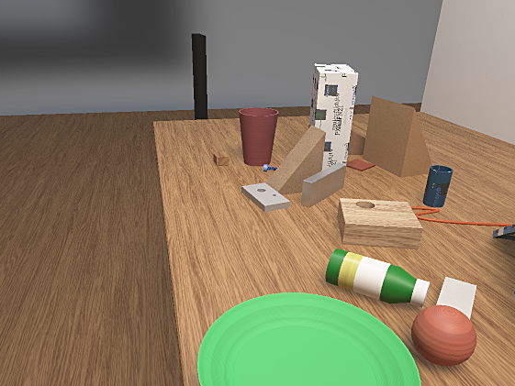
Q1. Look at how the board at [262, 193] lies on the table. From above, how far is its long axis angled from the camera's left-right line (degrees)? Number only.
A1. 64

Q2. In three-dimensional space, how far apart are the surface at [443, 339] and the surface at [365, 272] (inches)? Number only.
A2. 5

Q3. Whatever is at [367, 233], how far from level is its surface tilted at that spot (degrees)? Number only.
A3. 90

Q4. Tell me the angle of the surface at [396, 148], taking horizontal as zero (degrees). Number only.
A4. 90

